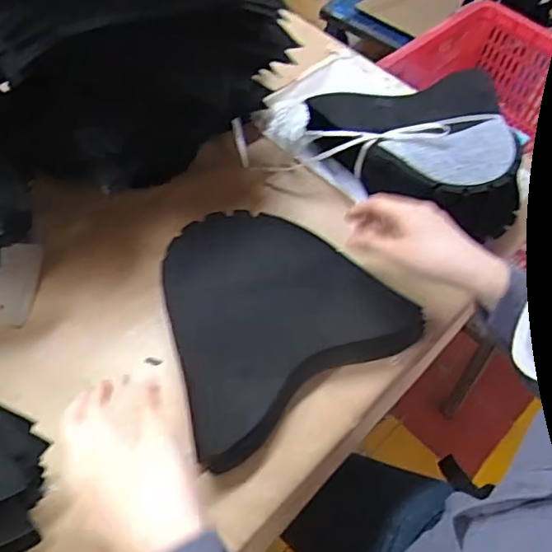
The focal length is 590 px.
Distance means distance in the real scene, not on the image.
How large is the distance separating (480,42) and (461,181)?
627mm

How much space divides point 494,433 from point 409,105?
0.964 meters

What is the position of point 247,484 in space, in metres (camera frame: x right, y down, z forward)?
(-0.025, 0.185, 0.519)

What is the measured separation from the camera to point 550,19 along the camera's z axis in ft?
5.674

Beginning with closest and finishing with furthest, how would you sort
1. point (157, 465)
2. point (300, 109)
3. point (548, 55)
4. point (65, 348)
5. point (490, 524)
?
point (490, 524)
point (157, 465)
point (65, 348)
point (300, 109)
point (548, 55)

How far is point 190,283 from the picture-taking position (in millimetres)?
596

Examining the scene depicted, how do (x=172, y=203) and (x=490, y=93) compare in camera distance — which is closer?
(x=172, y=203)

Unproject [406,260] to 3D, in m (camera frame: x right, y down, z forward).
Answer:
(0.125, -0.015, 0.559)

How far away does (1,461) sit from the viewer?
41.9 cm

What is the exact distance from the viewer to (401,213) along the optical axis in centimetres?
56.8

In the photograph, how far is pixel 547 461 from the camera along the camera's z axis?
316 millimetres

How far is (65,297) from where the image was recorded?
610 mm

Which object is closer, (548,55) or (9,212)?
(9,212)

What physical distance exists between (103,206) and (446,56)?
77.0cm

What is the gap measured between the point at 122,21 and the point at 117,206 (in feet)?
0.771

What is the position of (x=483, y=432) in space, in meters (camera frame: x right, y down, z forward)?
(0.496, 0.374, 1.402)

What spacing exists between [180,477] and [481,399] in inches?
45.76

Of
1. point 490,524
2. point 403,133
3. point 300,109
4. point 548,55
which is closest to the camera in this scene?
point 490,524

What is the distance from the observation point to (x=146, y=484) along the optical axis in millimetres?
383

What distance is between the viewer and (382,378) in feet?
1.935

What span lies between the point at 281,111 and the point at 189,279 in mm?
301

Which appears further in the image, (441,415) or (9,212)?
(441,415)

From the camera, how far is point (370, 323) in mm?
583
